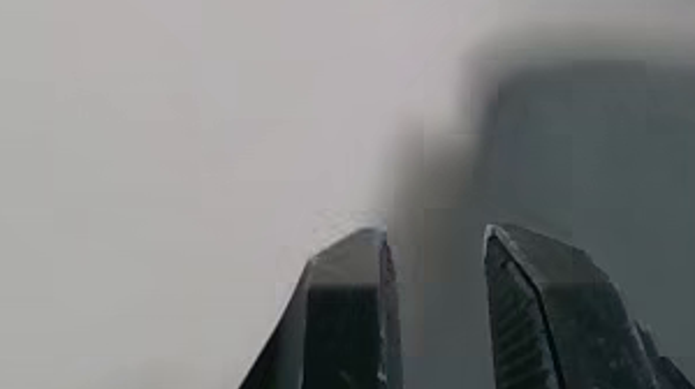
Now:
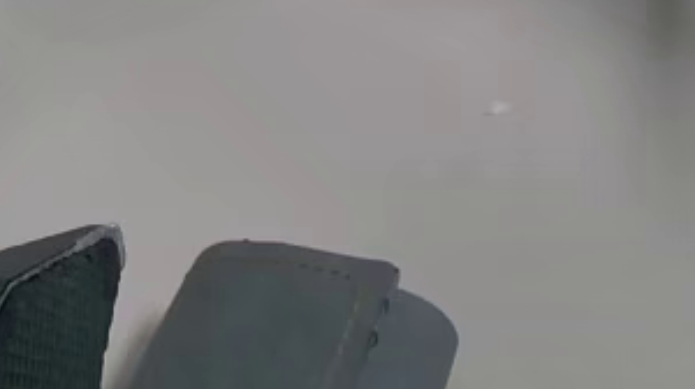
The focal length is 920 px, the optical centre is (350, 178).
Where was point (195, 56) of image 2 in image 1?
out of view
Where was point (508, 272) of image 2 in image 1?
out of view
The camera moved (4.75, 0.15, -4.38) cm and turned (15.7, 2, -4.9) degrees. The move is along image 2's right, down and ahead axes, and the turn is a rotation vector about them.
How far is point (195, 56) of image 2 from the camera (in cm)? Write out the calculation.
In image 1: out of view, so can't triangulate
Estimated depth ~ 30.1 cm
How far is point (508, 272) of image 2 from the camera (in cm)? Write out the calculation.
In image 1: out of view, so can't triangulate
Estimated depth ~ 23.6 cm
